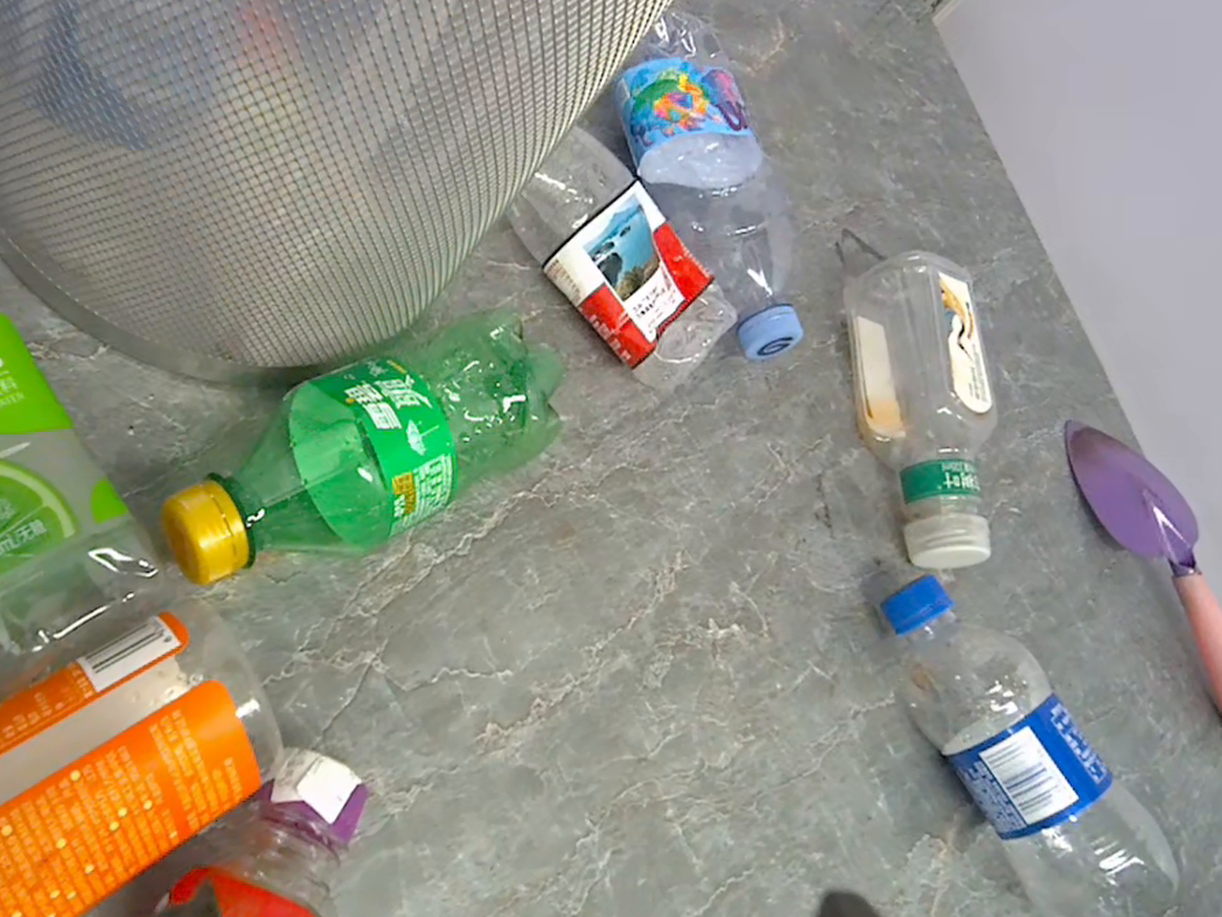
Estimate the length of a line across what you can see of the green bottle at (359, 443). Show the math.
True size ≈ 5.8 cm
Edge pixels: (323, 376), (405, 528)
Size in pixels = √((405 − 323)² + (528 − 376)²) = 173 px
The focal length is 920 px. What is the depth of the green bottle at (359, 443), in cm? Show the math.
Distance = focal length × true size / size in pixels = 920 × 5.8 / 173 = 30.8 cm
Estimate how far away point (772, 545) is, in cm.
46.4
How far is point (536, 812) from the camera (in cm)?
35.1
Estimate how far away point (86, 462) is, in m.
0.276
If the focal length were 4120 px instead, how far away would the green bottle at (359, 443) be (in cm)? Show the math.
Distance = focal length × true size / size in pixels = 4120 × 5.8 / 173 = 138.1 cm
